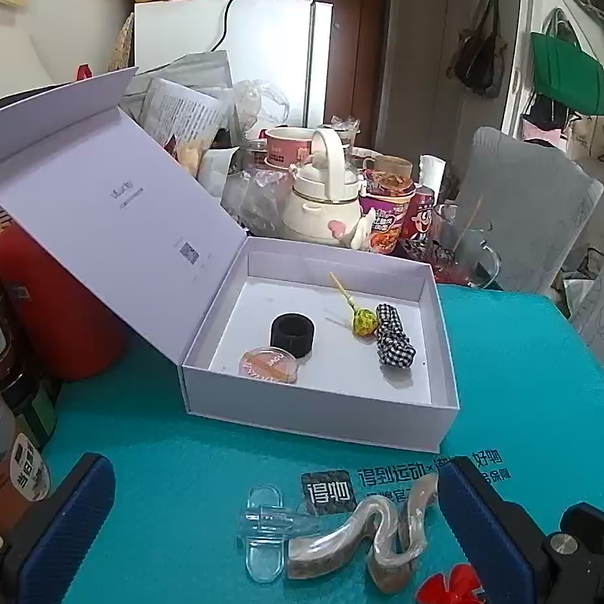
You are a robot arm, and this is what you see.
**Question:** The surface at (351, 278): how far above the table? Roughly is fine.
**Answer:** Its height is 27 mm.

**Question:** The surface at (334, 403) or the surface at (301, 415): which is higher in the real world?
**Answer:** The surface at (334, 403) is higher.

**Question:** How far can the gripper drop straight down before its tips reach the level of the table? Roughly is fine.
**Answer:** I'd estimate 166 mm.

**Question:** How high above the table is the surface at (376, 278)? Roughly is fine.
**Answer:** Its height is 32 mm.

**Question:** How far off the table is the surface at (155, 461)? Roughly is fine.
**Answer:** Its height is 0 mm.

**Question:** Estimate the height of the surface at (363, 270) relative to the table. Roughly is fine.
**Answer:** It's 41 mm up.

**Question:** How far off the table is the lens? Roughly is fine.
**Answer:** The camera is at 277 mm.

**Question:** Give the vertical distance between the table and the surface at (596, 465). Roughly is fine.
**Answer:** It's 0 mm up.

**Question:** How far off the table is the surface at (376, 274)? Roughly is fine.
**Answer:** It's 38 mm up.

